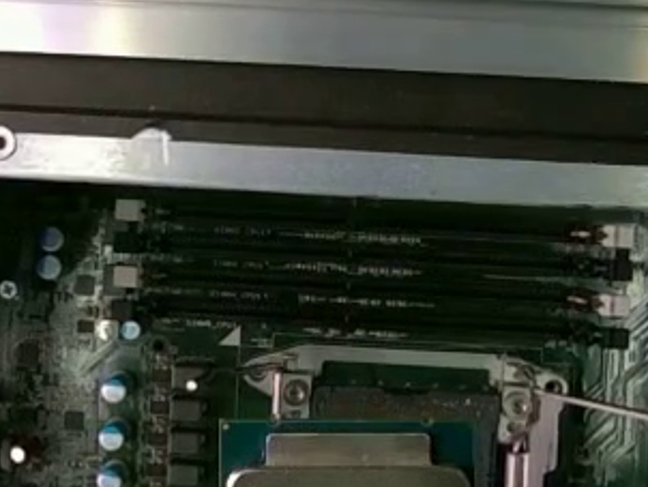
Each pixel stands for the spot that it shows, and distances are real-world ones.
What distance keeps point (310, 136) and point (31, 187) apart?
0.174 meters

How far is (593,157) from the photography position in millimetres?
125

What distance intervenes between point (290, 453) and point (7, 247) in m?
0.157

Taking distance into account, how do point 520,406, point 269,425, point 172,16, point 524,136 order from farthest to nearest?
point 172,16
point 520,406
point 269,425
point 524,136

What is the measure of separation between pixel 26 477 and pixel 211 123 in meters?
0.196

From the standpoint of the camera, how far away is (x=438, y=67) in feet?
0.982

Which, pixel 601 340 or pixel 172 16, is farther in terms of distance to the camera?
pixel 172 16

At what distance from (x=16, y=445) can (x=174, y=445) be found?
51 millimetres

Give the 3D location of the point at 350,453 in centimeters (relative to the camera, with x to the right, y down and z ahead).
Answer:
(0.5, 3.8, 15.7)

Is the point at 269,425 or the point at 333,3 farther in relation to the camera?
the point at 333,3

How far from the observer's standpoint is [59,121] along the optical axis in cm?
12.3

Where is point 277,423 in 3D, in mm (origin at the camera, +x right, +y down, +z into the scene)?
(-9, 33, 159)

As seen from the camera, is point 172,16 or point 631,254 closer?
point 631,254

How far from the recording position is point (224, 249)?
0.272m

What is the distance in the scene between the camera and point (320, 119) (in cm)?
12.3

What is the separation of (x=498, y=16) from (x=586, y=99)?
18.6cm

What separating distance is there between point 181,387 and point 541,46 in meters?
0.170

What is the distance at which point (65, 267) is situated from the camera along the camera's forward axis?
0.272 meters

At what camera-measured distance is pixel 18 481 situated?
276 mm

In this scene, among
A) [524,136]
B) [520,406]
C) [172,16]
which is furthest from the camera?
[172,16]

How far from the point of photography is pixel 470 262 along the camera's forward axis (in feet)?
0.898

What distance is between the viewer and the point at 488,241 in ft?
0.898

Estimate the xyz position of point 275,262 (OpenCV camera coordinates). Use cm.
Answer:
(-1.6, 0.6, 27.3)
